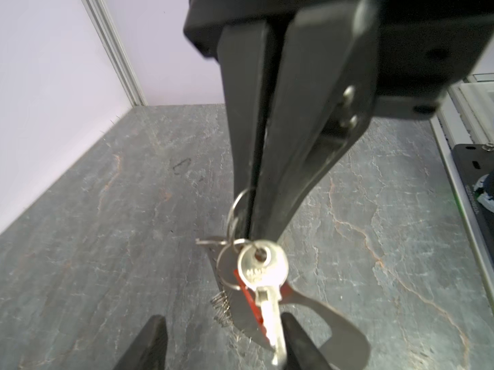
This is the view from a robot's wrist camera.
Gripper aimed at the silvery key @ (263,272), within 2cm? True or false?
False.
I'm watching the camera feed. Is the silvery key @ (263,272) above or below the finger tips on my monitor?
Above.
